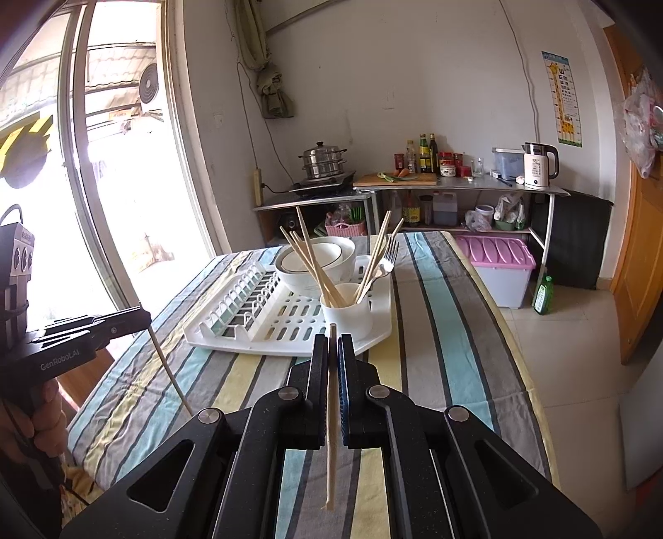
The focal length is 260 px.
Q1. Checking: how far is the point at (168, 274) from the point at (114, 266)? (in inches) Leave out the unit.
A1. 88

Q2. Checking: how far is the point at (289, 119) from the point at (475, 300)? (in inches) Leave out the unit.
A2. 70

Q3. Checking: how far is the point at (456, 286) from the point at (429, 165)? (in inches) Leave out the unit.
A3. 50

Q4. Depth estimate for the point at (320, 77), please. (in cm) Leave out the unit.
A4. 136

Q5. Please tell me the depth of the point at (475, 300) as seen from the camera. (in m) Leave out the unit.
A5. 0.39

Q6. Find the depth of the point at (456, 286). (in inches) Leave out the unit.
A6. 17

